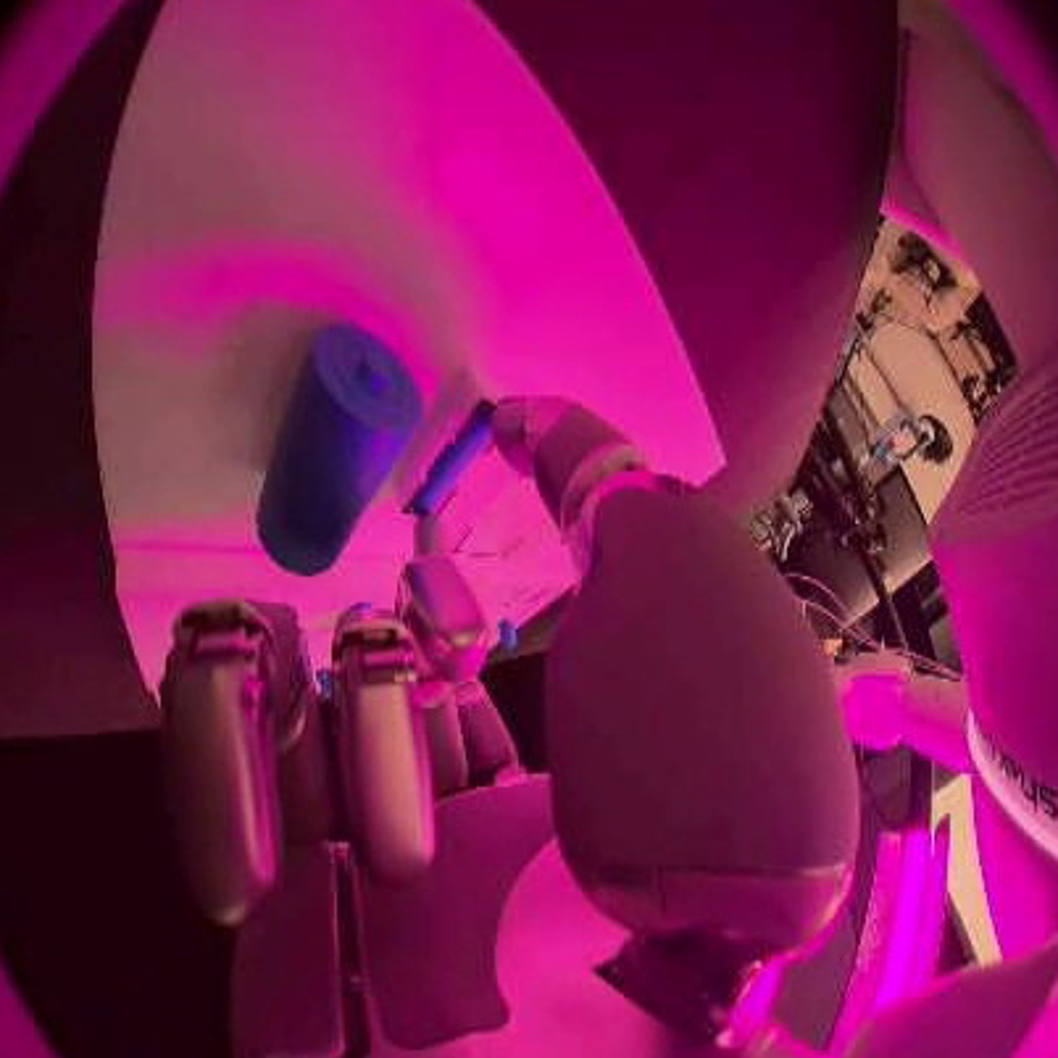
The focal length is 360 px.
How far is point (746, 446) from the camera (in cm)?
30.0
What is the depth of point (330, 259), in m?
0.067
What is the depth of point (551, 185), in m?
0.076
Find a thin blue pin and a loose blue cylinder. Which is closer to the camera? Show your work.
Thin blue pin: at (451, 456), depth ~ 12.8 cm
Loose blue cylinder: at (340, 446), depth ~ 7.8 cm
Comparison: 7.8 < 12.8
Closer to the camera: loose blue cylinder
